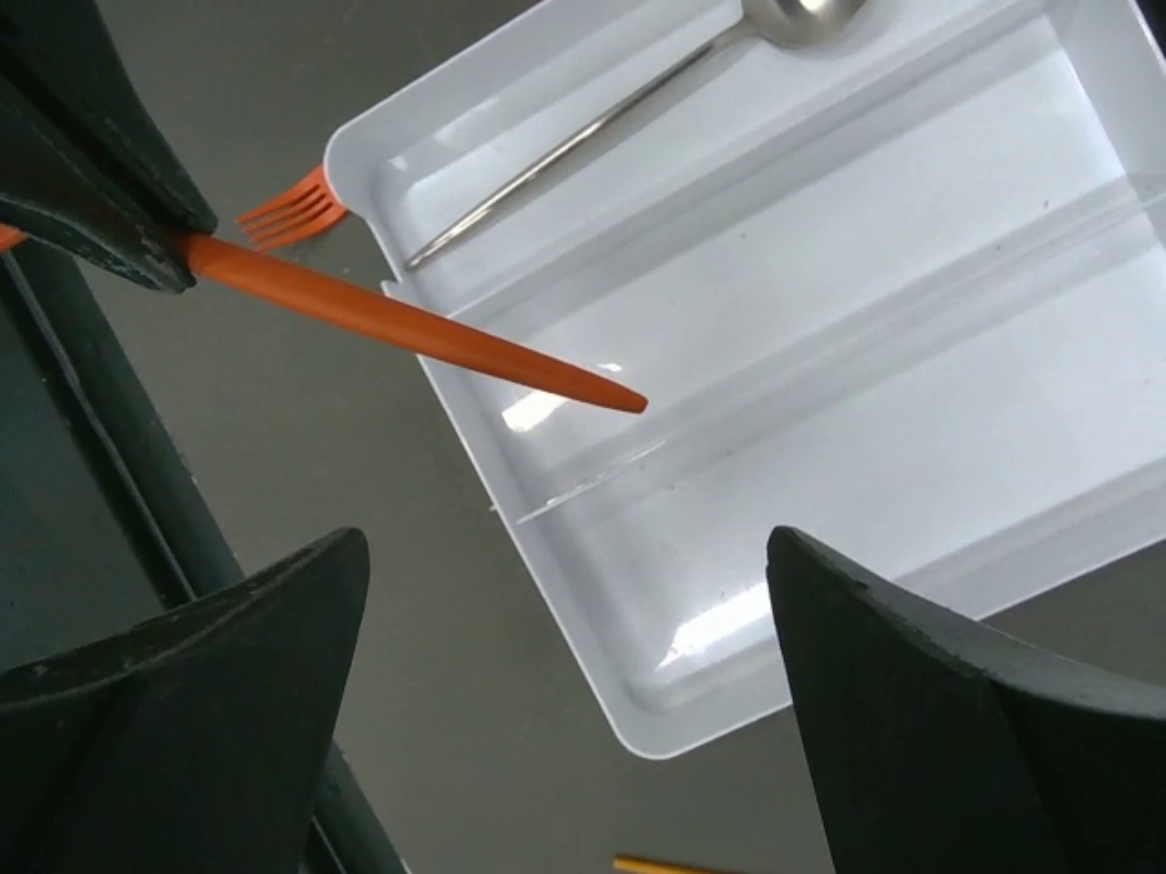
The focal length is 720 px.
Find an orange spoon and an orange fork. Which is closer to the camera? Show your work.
Orange spoon: at (294, 286), depth ≈ 13.2 cm
Orange fork: at (305, 210), depth ≈ 30.3 cm
Comparison: 13.2 < 30.3
Closer to the camera: orange spoon
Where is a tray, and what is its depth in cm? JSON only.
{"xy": [868, 264], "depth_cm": 27.8}
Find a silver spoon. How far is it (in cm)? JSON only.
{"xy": [815, 31], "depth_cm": 25.9}
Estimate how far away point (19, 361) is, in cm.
32.1
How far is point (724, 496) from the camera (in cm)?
28.9
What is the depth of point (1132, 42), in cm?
23.6
